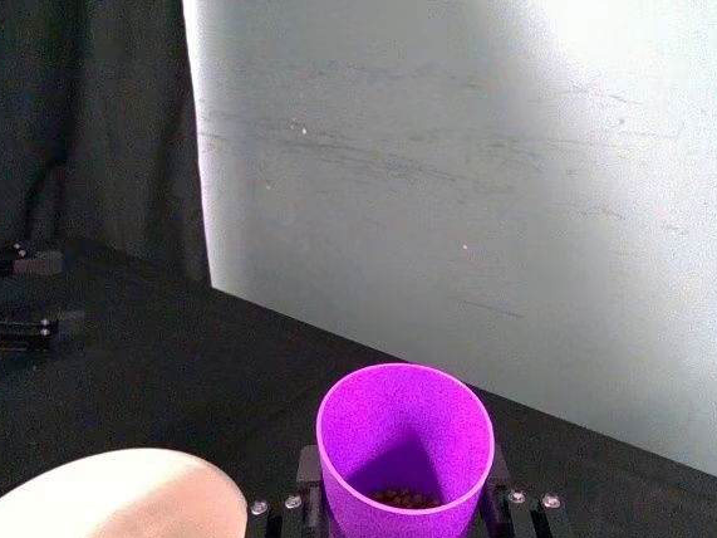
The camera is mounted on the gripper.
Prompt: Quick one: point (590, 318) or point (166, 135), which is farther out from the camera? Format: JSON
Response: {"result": "point (166, 135)"}

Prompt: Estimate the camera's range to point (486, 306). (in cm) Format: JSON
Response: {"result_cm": 77.5}

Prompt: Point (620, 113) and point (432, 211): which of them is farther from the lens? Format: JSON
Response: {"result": "point (432, 211)"}

